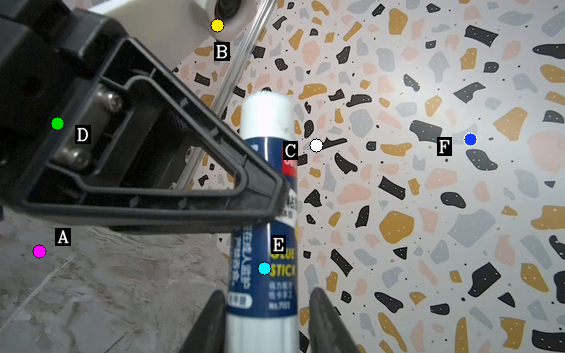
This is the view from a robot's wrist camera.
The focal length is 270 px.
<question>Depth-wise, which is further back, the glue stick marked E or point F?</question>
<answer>point F</answer>
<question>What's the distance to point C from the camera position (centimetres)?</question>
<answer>66.0 centimetres</answer>
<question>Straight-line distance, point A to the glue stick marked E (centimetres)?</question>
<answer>56.1 centimetres</answer>
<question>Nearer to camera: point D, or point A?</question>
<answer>point D</answer>
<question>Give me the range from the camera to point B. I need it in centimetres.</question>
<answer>13.4 centimetres</answer>
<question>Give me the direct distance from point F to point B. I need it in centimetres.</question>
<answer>53.1 centimetres</answer>
